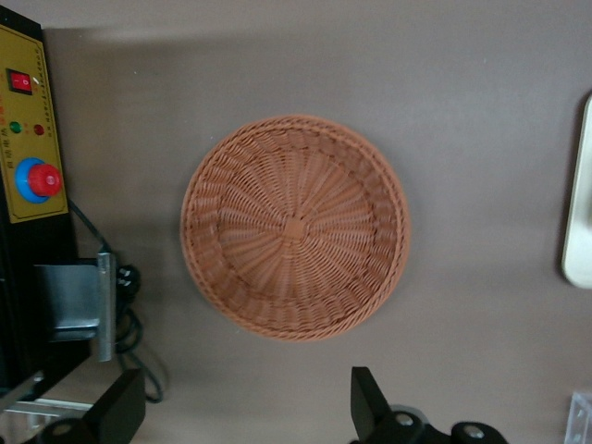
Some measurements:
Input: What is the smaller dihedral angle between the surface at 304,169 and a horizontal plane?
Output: 2°
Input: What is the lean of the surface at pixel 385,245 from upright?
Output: 33°
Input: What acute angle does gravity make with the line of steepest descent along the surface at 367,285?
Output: 35°
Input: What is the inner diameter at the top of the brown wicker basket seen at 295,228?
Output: 271 millimetres
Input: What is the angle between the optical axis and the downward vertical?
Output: 11°
